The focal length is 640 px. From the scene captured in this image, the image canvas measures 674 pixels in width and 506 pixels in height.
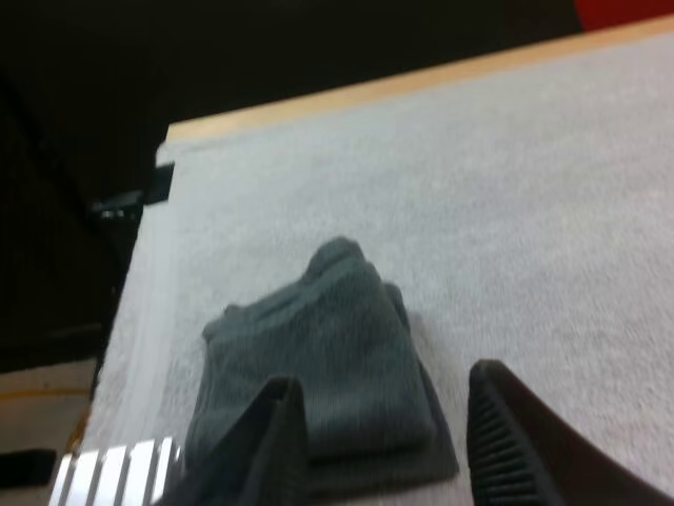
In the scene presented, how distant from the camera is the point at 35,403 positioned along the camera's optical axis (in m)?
1.919

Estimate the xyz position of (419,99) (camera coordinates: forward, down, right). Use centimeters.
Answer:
(68.3, -17.5, 7.5)

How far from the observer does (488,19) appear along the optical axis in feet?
3.286

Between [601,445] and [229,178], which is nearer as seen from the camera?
[601,445]

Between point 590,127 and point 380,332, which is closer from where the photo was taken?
point 380,332

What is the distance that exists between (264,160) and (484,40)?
53.0cm

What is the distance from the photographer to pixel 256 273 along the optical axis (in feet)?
1.839

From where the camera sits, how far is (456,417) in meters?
0.433

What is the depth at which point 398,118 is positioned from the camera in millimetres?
669

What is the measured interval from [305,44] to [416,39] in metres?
0.177

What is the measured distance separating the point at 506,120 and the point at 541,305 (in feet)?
0.750

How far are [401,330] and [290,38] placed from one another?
0.737 m

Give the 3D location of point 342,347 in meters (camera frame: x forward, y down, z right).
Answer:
(0.428, 0.056, -0.004)

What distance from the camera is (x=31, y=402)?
1925 mm

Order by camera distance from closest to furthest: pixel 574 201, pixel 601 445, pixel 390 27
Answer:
pixel 601 445 → pixel 574 201 → pixel 390 27

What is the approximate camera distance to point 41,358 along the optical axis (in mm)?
2001

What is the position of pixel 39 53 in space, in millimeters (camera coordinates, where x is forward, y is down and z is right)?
(1062, -347, -510)

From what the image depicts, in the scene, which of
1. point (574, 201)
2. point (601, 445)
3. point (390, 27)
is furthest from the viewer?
point (390, 27)

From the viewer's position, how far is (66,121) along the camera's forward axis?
1161 mm

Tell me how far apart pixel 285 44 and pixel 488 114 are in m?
0.505

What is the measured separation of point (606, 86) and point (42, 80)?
2.996 ft

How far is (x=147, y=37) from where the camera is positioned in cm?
103.8

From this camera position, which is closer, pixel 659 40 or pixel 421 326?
pixel 421 326
